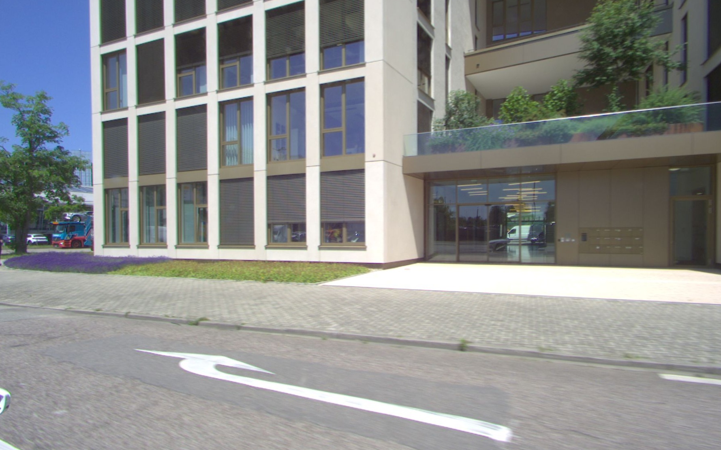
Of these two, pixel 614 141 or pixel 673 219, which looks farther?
pixel 673 219

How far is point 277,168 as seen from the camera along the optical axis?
17.6 meters

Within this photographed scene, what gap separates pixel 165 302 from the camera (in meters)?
9.36

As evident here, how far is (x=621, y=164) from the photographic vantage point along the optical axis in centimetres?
1592

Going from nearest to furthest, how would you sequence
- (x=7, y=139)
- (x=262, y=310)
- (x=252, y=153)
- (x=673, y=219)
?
(x=262, y=310)
(x=673, y=219)
(x=252, y=153)
(x=7, y=139)

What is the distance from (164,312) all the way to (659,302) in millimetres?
10548

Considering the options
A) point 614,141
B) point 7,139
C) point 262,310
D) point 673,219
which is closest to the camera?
point 262,310

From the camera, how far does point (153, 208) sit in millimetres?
21326

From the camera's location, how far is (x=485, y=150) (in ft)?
51.6

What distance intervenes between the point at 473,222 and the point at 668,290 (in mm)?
17980

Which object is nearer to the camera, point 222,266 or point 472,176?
point 222,266

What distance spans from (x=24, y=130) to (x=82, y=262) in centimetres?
1835

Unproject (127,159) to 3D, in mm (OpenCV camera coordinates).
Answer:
(-12492, -3369, 21534)

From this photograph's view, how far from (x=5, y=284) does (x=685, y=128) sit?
911 inches

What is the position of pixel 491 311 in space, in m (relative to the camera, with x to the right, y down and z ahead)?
(2.56, 1.64, 7.75)

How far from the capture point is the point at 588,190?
16387 mm

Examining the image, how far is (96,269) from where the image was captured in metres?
15.9

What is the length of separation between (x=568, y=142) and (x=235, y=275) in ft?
43.9

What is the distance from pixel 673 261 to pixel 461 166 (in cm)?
887

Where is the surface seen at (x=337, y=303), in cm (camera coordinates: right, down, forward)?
(-51, 171, 888)

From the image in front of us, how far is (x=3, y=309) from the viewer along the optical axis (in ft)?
29.3

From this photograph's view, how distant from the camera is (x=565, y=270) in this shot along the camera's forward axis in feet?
47.7

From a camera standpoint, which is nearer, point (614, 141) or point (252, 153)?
point (614, 141)
